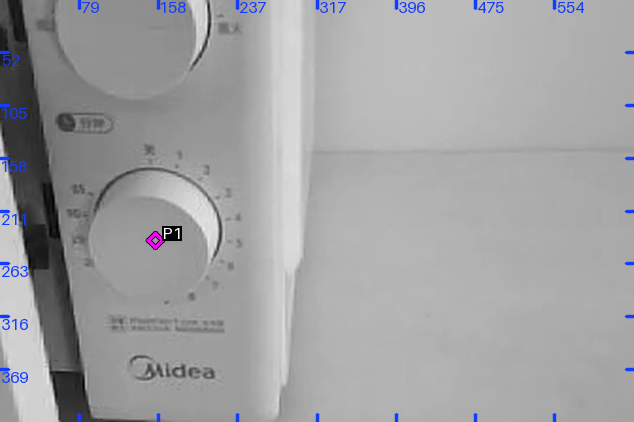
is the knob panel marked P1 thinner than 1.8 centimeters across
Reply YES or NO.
NO
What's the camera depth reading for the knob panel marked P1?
The knob panel marked P1 sits about 32.3 centimeters away.
